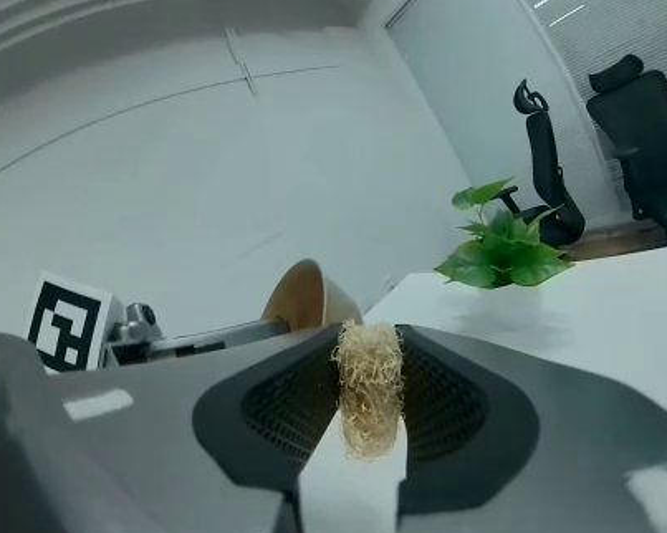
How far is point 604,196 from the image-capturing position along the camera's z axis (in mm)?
1077

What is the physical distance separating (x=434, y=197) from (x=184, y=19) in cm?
242.5

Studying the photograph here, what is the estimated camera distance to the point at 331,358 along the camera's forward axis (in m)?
0.106

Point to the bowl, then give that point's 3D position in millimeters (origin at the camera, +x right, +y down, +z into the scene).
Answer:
[300, 293], at (-28, 23, 215)

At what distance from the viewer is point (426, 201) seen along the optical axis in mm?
1870

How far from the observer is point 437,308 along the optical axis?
0.528 metres

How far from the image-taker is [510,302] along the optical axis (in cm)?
31.1

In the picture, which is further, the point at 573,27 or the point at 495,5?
the point at 495,5

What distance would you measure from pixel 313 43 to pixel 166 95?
122.6 centimetres

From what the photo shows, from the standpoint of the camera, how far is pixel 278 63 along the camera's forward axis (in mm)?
1448

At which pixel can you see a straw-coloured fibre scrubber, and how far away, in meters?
(368, 389), 0.100 meters

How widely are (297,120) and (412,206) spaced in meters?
1.066

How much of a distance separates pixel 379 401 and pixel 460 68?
2185mm

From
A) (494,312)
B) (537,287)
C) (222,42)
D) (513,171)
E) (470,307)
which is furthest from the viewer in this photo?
(513,171)

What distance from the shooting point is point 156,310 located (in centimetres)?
120.2

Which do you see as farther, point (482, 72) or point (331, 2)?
point (331, 2)

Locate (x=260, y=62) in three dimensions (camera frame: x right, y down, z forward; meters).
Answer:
(-0.580, -1.397, 1.400)

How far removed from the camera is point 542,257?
25.4 centimetres

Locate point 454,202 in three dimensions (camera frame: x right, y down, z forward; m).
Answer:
(0.215, -0.108, 0.403)
